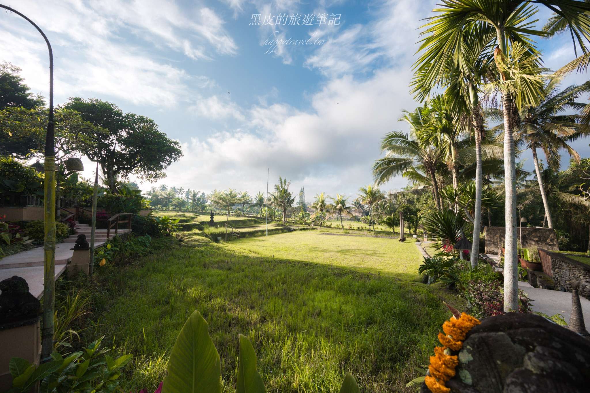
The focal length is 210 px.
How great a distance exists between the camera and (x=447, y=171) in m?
10.2

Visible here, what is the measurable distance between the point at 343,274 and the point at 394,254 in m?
5.94

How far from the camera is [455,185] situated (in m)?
7.32

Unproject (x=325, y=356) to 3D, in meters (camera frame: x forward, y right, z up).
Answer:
(2.78, 0.39, -2.10)

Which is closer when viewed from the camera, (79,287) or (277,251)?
(79,287)

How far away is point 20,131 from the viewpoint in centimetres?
873

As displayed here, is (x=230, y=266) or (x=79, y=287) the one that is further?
(x=230, y=266)

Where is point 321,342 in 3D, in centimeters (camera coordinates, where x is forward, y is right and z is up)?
(302, 38, -208)

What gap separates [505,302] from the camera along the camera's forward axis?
3016mm

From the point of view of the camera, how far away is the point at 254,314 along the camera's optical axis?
3885mm

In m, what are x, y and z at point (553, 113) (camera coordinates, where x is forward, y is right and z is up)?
(12.31, 14.98, 4.81)

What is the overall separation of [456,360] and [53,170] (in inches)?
136

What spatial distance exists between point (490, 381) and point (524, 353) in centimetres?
21

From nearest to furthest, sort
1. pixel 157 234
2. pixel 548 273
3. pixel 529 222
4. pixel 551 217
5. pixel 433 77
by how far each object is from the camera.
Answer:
pixel 433 77 → pixel 548 273 → pixel 157 234 → pixel 551 217 → pixel 529 222

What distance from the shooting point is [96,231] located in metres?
8.44

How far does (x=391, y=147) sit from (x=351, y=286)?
698 cm

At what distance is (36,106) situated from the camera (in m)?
11.6

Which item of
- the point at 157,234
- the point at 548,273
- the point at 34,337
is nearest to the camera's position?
the point at 34,337

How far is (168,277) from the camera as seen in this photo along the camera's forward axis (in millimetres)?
5816

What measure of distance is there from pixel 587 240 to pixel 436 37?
23700 mm

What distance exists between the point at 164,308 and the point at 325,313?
2.97 metres

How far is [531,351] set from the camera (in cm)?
91

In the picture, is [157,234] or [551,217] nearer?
[157,234]
